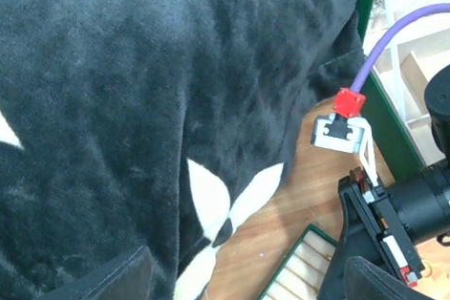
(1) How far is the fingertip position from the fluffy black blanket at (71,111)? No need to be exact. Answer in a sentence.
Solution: The straight-line distance between the gripper tips and the fluffy black blanket at (71,111) is 17cm.
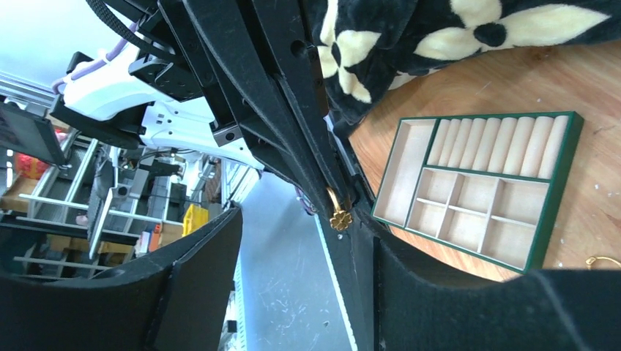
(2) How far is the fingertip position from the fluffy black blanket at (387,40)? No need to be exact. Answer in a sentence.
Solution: The straight-line distance between the gripper tips and the fluffy black blanket at (387,40) is 29cm.
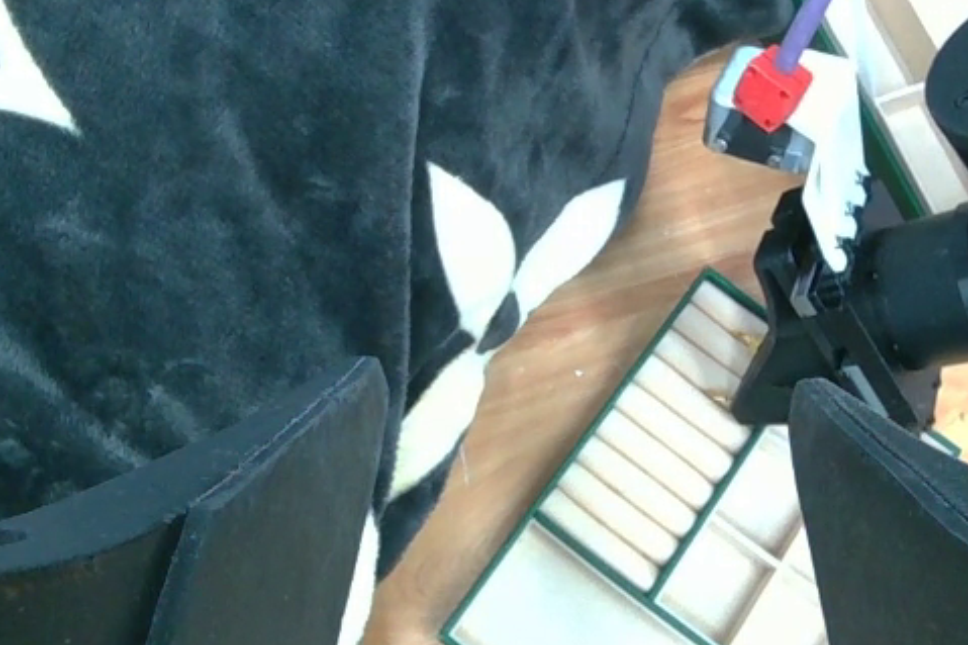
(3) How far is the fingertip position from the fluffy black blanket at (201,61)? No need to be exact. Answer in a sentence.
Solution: The straight-line distance between the gripper tips and the fluffy black blanket at (201,61) is 17cm.
